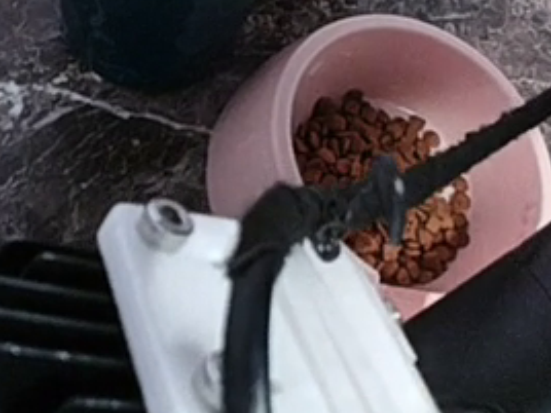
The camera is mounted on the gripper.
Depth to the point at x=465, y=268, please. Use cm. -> 31.9 centimeters
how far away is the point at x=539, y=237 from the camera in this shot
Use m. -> 0.140 meters
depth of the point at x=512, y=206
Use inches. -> 12.5 inches
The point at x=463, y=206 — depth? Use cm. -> 33.8 centimeters
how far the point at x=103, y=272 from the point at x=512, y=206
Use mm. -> 269 millimeters
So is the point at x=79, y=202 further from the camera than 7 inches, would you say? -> yes
